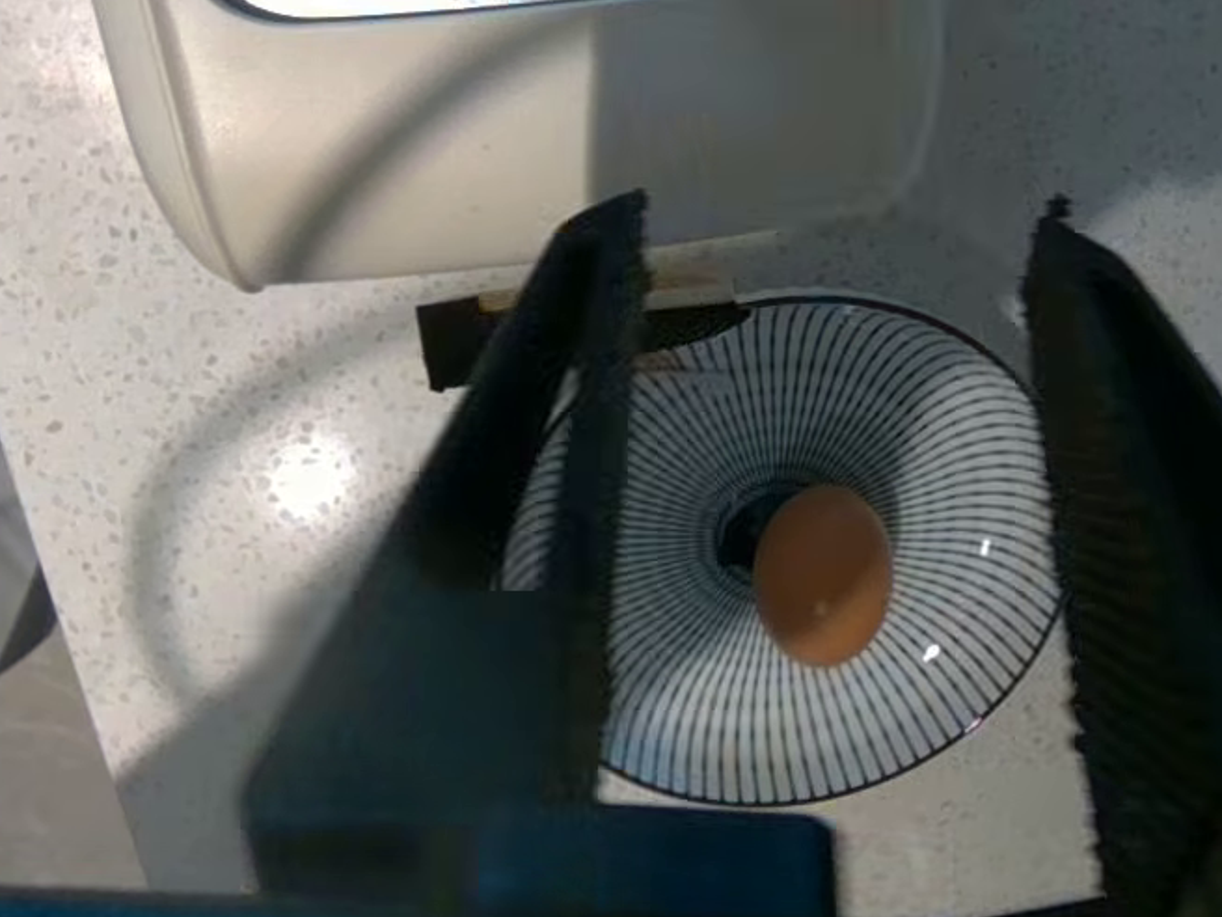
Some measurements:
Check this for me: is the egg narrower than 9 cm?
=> Yes
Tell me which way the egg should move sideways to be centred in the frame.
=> Left
